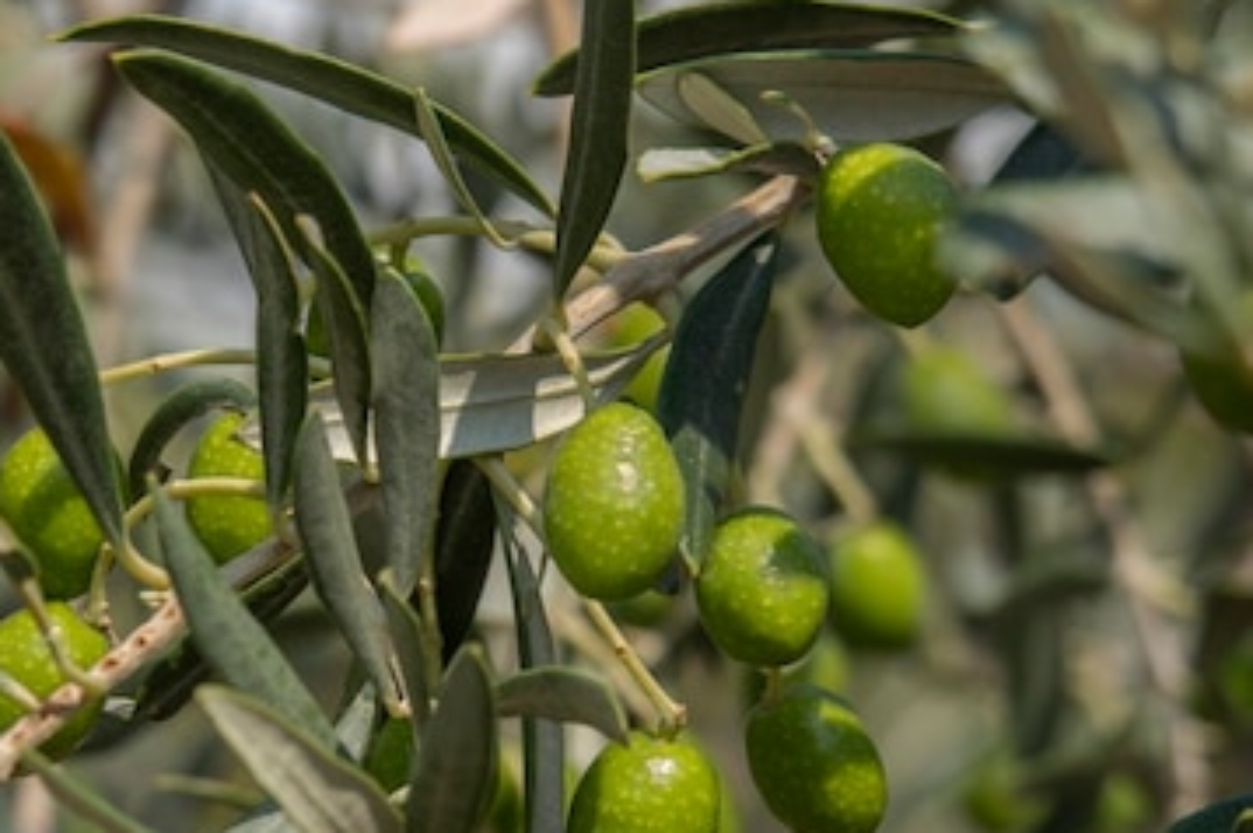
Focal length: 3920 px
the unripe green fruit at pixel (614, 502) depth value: 39.5 centimeters
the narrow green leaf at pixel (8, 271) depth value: 40.3 centimeters
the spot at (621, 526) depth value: 39.6 centimeters
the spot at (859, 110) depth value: 42.2 centimeters
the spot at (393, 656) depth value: 41.7 centimeters
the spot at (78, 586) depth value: 42.4 centimeters
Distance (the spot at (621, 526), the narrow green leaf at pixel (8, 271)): 6.8 centimeters
